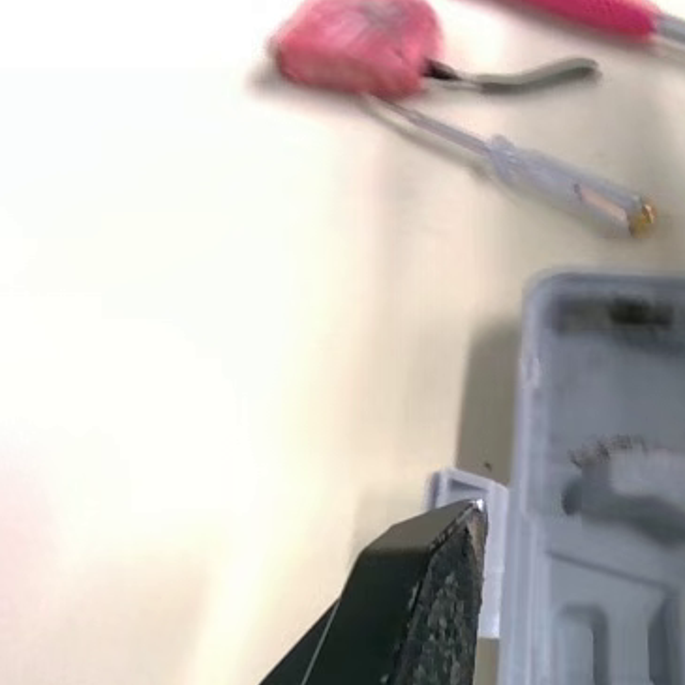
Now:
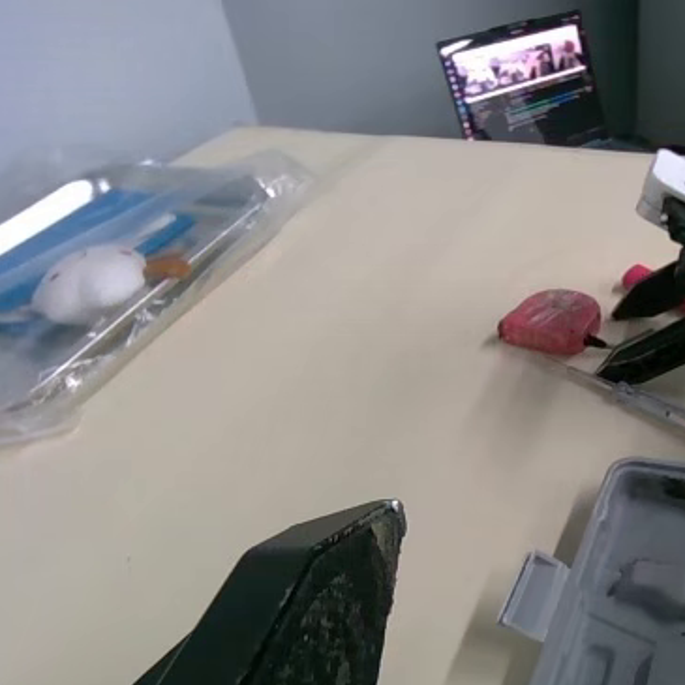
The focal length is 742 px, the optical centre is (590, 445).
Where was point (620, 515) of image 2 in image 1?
[551, 365]
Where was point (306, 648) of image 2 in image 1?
on the gripper
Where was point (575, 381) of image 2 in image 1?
[421, 141]
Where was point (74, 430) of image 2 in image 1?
out of view
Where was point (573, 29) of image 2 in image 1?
out of view
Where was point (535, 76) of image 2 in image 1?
out of view
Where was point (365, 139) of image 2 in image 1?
out of view
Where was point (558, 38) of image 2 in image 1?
out of view
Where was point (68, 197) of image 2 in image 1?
out of view
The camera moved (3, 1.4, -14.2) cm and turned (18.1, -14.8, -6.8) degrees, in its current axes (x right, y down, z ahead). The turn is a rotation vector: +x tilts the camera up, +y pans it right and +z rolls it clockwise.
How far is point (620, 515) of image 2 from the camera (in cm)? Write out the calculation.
Same point in image 1: (551, 365)
Lens distortion: small
Corrected for the turn = (551, 365) rotated by (-18.1, 14.8, 6.8) degrees = (743, 611)
Shift in x = 743 − 620 = 123 px
Pixels from centre = 743 − 590 = 153 px
Depth = (focal length × move right − pixels from centre × move ahead) / shift = (742 × 3 − 153 × (-14.2)) / 123 = (2226 − (-2172.6)) / 123 = 4398.6 / 123 = 35.8 cm
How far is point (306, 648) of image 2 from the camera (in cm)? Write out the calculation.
Same point in image 1: it moves with the camera, so can't triangulate
Depth by eye ≈ 6.9 cm
